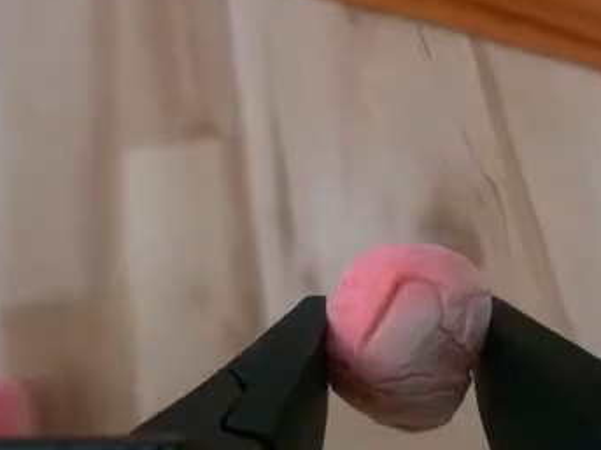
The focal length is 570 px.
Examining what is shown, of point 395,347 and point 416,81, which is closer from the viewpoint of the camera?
point 395,347

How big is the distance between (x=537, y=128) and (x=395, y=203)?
59 mm

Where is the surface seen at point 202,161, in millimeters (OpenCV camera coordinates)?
(-34, -22, 205)

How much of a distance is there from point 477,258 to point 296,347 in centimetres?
11.9

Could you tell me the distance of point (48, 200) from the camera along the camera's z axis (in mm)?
206

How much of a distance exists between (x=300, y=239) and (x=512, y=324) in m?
0.110

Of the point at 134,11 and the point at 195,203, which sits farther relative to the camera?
the point at 134,11

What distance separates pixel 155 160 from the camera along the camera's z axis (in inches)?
8.14

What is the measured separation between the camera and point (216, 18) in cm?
22.3

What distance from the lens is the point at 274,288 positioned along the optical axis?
188 mm

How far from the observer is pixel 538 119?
197 mm

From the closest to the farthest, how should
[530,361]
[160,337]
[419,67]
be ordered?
1. [530,361]
2. [160,337]
3. [419,67]

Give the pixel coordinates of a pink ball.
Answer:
(405, 333)

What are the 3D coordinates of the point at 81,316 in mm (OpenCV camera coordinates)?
(-70, 30, 192)

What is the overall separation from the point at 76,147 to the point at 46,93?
0.026m

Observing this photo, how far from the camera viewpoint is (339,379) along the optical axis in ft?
0.302

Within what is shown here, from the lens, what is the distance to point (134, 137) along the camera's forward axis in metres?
0.210

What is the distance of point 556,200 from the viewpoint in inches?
7.38
